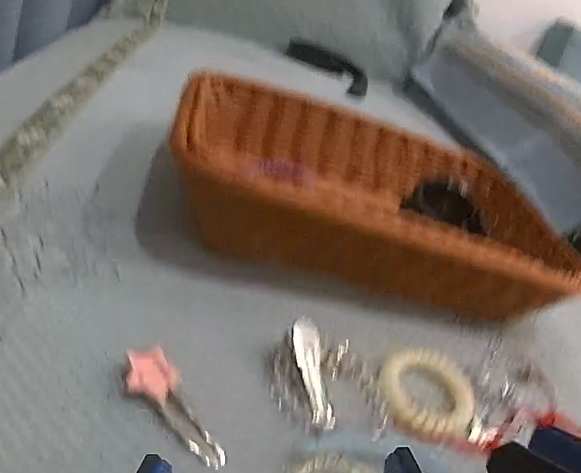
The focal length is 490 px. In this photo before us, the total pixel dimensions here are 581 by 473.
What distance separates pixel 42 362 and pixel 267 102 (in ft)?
0.896

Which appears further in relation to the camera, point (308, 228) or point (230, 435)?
point (308, 228)

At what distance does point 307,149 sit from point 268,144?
0.032 m

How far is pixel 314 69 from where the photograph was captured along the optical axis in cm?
98.7

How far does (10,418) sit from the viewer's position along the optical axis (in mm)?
155

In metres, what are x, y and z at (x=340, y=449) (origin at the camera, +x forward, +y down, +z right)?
(0.194, 0.090, 0.022)

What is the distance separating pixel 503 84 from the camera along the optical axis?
34.65 inches

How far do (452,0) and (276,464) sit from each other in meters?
1.333

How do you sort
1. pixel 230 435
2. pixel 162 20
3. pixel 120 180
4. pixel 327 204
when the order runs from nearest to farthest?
1. pixel 230 435
2. pixel 327 204
3. pixel 120 180
4. pixel 162 20

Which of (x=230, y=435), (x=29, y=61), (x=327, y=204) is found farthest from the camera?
(x=29, y=61)

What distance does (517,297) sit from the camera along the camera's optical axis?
0.298 meters

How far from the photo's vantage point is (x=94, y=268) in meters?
0.242

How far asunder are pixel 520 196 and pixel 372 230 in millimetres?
224

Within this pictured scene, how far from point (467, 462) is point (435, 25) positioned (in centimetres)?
119.5

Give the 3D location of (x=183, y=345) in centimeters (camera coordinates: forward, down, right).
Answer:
(21.6, 4.9, -4.9)

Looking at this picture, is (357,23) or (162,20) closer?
(162,20)

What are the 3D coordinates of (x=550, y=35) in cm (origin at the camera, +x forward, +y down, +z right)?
(134.2, -69.2, 82.0)

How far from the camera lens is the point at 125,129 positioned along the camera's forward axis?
0.402 m

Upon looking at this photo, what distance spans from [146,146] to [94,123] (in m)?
0.062

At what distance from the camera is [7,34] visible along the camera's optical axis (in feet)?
2.019

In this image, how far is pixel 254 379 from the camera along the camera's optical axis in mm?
212

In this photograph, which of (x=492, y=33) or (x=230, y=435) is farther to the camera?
(x=492, y=33)

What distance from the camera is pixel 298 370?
0.700 ft
